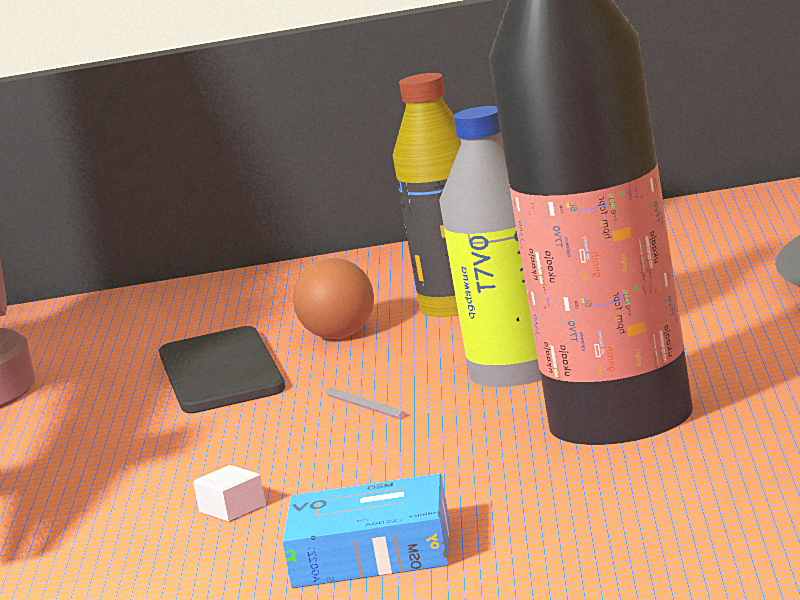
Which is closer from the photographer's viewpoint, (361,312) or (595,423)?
(595,423)

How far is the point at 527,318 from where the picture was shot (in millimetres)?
1689

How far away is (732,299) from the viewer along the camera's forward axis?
5.885ft

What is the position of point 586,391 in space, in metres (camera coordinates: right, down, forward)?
(0.110, 0.054, 1.566)

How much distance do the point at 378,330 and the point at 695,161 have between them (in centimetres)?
34.2

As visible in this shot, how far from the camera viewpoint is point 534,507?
58.97 inches

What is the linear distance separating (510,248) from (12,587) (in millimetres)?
385

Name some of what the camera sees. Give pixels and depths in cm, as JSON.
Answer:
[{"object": "bottle", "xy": [487, 256], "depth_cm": 167.6}, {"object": "phone", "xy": [220, 369], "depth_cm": 181.1}]

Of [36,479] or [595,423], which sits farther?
[36,479]

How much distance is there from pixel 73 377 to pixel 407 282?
260 mm

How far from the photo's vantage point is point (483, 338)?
1.697 m

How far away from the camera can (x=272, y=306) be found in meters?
1.961

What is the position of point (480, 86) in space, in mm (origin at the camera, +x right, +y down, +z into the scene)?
(62, -164, 2046)

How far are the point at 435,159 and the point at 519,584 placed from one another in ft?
1.634

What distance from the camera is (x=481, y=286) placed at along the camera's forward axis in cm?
168.4

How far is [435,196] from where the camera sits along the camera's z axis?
1.837 metres

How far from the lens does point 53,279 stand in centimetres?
209.3

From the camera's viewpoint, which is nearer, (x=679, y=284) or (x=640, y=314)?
(x=640, y=314)
